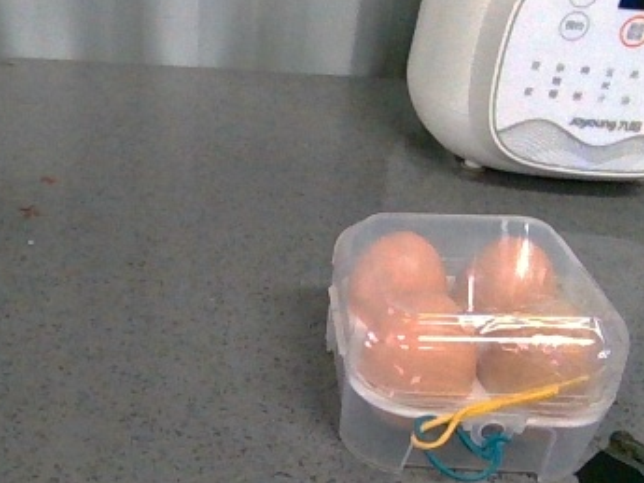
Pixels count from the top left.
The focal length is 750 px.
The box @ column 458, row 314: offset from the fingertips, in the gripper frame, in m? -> 0.076 metres to the right, 0.064 metres down, 0.145 metres forward
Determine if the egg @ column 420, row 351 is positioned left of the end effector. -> No
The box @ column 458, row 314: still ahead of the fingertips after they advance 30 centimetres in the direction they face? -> No
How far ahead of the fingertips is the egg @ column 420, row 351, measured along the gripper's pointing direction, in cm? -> 13.4 centimetres
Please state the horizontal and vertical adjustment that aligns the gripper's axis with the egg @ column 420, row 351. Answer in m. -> 0.062 metres to the right, 0.072 metres down
